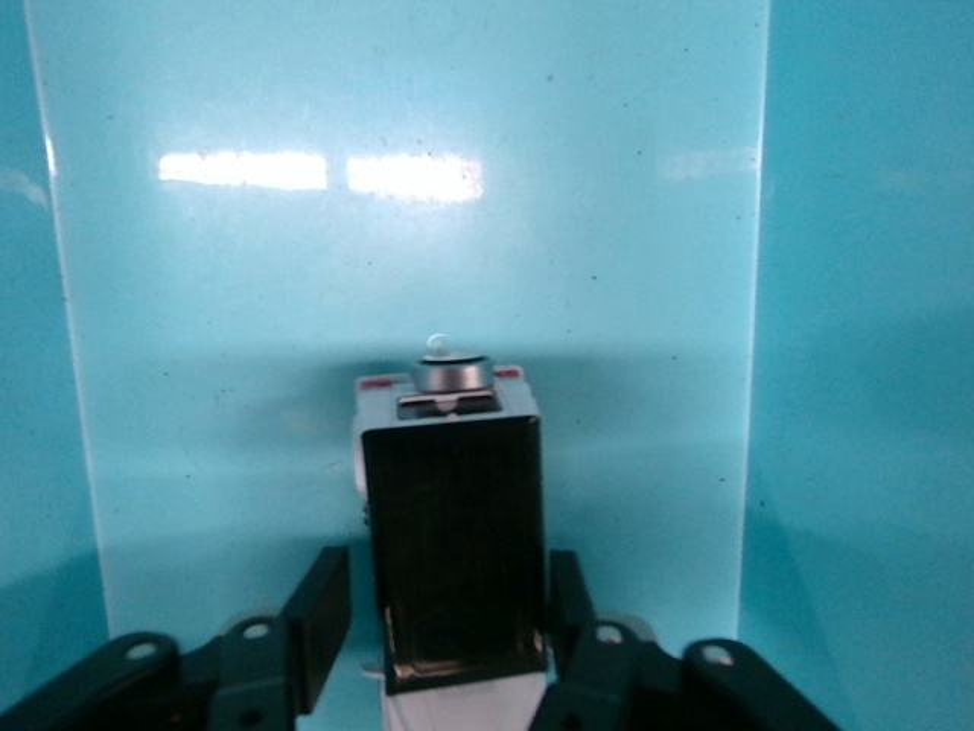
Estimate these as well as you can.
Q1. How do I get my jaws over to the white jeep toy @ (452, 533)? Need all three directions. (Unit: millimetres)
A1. right by 1; up by 21; back by 17

